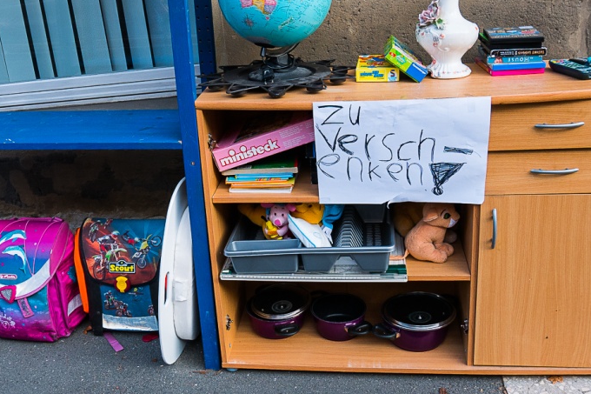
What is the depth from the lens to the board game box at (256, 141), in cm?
235.7
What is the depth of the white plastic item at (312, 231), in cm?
240.8
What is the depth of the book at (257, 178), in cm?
238.3
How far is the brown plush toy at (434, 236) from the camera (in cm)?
243.2
